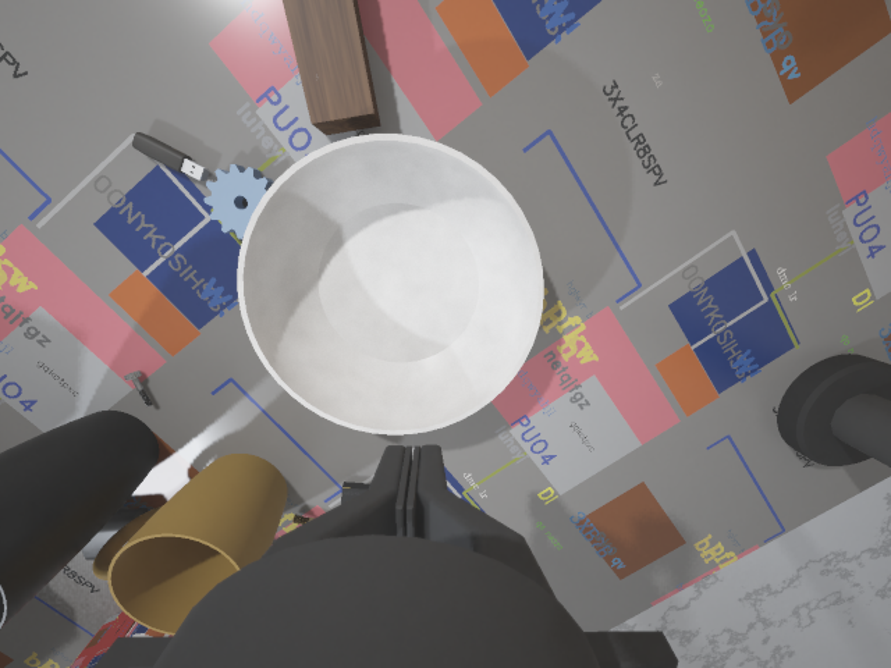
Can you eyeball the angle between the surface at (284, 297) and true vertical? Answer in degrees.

Roughly 41°.

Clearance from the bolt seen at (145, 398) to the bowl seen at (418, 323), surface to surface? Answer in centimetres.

Roughly 11.8 cm.

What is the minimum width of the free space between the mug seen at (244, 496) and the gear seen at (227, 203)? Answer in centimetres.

Roughly 16.4 cm.

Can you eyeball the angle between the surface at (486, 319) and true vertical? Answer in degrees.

Roughly 50°.

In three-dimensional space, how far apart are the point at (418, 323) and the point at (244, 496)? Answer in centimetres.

Roughly 16.6 cm.

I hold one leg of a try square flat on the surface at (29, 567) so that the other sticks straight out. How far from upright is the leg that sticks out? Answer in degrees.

Roughly 89°.

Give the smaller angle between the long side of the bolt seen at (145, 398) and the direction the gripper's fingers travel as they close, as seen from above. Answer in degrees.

Roughly 75°.

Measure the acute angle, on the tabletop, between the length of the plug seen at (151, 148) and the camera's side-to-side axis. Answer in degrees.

Roughly 28°.

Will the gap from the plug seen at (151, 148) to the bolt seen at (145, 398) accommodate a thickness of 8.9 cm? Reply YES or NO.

YES.

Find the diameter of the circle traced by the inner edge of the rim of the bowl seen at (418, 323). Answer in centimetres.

Roughly 16.6 cm.

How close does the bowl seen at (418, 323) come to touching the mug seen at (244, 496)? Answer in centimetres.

Roughly 8.6 cm.

